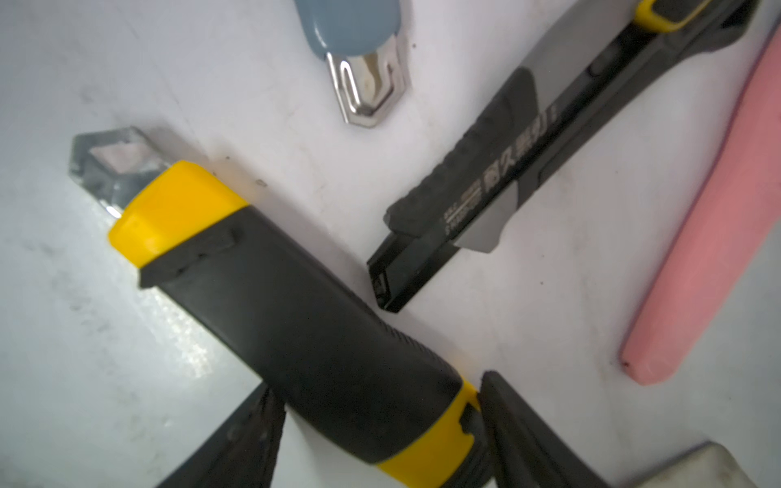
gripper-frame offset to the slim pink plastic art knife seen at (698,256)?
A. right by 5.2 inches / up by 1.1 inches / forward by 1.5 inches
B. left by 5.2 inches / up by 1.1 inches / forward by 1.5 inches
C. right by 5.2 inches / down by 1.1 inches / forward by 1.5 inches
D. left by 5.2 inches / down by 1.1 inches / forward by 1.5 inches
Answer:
A. right by 5.2 inches / up by 1.1 inches / forward by 1.5 inches
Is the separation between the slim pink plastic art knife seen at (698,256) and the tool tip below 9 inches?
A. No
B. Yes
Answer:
B. Yes
